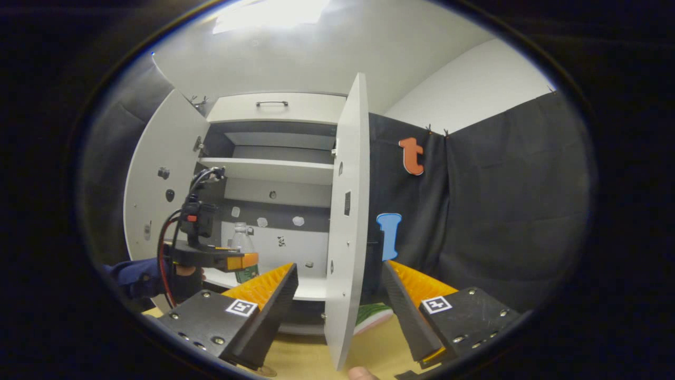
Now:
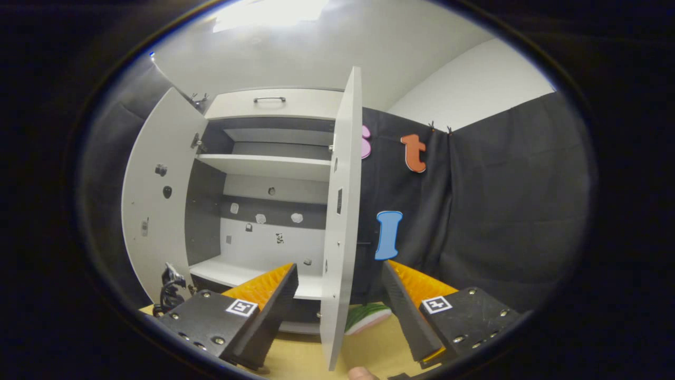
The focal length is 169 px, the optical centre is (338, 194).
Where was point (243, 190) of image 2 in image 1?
[244, 193]
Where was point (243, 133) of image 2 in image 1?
[244, 137]
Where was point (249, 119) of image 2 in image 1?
[251, 122]
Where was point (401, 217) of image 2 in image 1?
[400, 219]
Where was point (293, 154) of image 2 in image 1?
[294, 158]
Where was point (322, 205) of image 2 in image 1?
[324, 208]
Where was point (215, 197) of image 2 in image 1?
[216, 201]
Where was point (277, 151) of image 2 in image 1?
[278, 155]
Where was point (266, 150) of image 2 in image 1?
[267, 154]
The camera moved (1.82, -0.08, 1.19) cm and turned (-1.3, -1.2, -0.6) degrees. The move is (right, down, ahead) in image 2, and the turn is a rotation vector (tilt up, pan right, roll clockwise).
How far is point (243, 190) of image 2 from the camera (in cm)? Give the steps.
Same point in image 1: (244, 193)
Lens distortion: too large to triangulate
Estimated depth ≈ 68.1 cm
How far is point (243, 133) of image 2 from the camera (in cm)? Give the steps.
Same point in image 1: (244, 137)
Lens distortion: too large to triangulate
Estimated depth ≈ 58.5 cm
